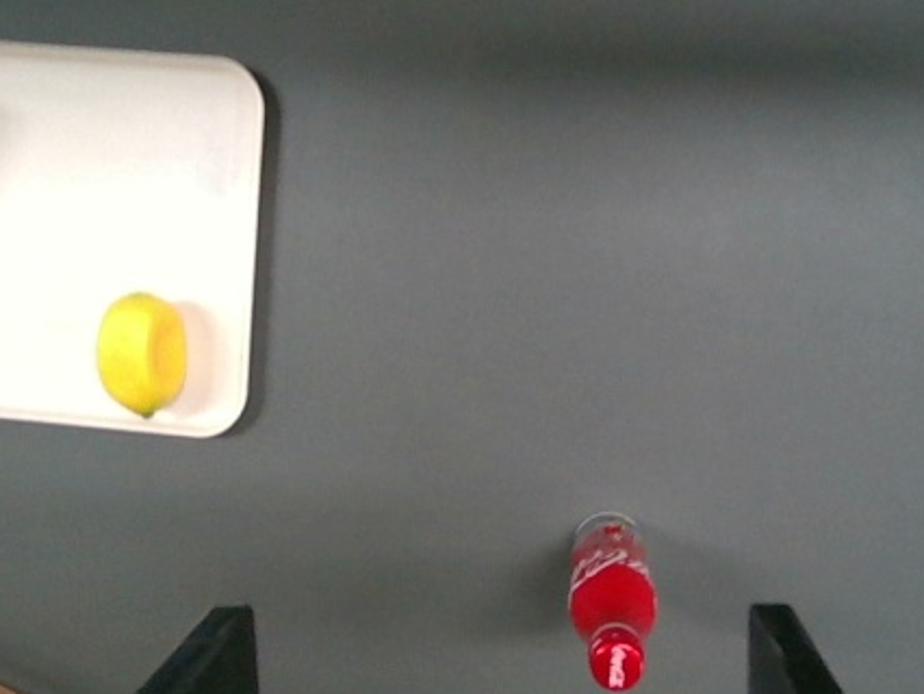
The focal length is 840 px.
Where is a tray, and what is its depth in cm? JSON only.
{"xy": [70, 178], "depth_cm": 59.7}
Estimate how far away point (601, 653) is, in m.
0.410
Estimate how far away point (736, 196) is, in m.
0.580
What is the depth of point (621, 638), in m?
0.416
